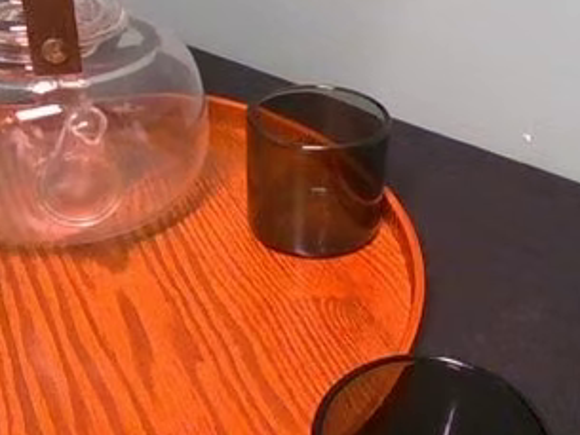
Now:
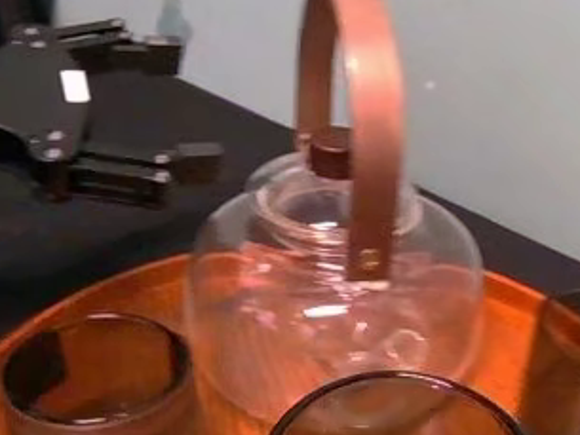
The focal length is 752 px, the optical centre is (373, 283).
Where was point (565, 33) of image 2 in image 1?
out of view
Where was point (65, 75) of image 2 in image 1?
out of view
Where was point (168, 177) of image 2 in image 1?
out of view
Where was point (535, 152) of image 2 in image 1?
out of view
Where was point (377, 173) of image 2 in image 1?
out of view
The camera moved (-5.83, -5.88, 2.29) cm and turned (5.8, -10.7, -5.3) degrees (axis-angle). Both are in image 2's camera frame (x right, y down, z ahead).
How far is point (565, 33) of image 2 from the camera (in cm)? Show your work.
Match in image 1: out of view, so can't triangulate
Estimated depth ≈ 46.4 cm
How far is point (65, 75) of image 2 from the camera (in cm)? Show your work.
Match in image 1: out of view, so can't triangulate
Estimated depth ≈ 33.0 cm
